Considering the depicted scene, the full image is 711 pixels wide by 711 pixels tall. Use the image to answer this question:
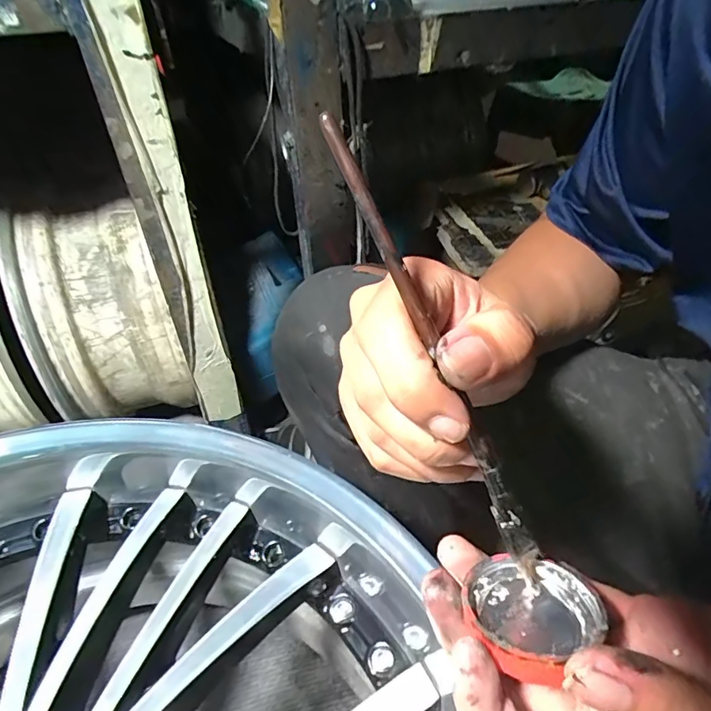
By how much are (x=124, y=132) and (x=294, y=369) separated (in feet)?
0.768

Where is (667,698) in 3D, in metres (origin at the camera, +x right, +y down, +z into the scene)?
(0.084, 0.092, 0.128)

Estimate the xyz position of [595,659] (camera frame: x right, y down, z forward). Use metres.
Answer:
(0.067, 0.086, 0.134)

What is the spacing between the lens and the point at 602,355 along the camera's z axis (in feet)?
1.220

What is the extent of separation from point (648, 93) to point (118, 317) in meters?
0.543

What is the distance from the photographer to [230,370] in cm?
54.3

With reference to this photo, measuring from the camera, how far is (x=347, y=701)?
45.0 centimetres

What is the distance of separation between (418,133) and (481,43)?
0.698 metres

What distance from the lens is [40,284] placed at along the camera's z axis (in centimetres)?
52.4

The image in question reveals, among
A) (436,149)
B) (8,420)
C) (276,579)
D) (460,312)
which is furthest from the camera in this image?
(436,149)

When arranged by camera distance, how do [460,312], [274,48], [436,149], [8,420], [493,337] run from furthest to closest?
[436,149]
[8,420]
[274,48]
[460,312]
[493,337]

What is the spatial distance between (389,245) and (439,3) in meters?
0.498

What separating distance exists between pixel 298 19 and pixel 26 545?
0.461 m

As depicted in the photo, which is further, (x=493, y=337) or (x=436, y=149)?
(x=436, y=149)

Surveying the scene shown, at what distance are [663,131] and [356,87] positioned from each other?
10.44 inches

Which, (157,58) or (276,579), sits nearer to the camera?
(276,579)

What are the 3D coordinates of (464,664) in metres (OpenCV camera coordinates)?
(0.032, 0.091, 0.141)

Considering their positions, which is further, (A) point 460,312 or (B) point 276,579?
(B) point 276,579

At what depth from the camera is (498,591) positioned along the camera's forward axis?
177 mm

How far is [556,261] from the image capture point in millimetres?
334

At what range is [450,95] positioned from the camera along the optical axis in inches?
45.29

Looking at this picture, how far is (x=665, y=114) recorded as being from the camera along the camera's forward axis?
0.271m

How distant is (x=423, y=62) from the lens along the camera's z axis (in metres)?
0.455
